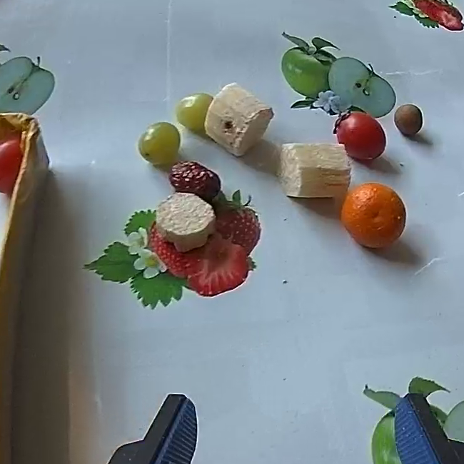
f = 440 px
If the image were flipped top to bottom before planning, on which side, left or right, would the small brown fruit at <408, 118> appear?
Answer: right
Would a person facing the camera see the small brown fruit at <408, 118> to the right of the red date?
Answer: no
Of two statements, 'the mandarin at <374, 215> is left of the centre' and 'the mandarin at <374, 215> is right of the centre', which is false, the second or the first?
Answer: the first
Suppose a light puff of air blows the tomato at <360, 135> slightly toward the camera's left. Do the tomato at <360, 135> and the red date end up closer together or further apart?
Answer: closer together
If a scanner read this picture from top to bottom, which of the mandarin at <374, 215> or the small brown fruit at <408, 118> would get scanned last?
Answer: the mandarin
